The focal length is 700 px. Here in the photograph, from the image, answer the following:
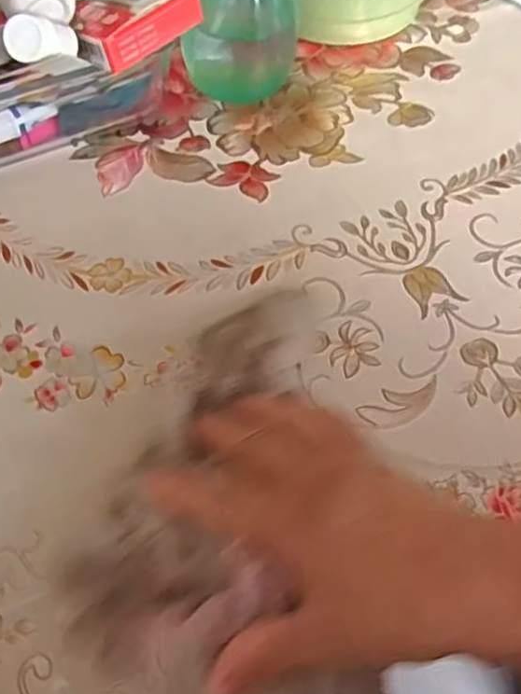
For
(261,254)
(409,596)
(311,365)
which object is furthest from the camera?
(261,254)

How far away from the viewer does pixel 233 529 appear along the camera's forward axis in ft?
0.99

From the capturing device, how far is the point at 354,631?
274mm

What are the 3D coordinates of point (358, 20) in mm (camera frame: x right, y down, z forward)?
(75, -254, 556)

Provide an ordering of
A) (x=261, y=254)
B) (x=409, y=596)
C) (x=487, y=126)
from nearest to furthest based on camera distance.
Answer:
(x=409, y=596), (x=261, y=254), (x=487, y=126)

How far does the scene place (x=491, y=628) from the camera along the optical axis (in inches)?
10.53

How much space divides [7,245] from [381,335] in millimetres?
238

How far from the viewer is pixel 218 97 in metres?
0.51

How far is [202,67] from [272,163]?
87mm

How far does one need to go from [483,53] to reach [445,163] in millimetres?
126

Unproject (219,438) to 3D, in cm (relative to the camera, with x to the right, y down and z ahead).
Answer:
(-2.0, 4.5, 33.5)

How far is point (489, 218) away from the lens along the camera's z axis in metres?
0.46

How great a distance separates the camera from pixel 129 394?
0.38 meters

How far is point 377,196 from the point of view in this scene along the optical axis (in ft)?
1.54

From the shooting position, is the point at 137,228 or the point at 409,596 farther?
the point at 137,228

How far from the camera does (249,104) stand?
20.06 inches

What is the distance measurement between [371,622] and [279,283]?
0.701 feet

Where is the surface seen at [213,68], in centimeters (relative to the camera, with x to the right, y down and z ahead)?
(-3.4, -19.4, 49.0)

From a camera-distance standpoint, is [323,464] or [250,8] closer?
[323,464]

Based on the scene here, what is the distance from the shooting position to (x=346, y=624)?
0.27 m

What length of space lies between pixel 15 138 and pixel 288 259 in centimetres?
19.4

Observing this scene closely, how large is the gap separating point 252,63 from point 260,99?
0.03 meters
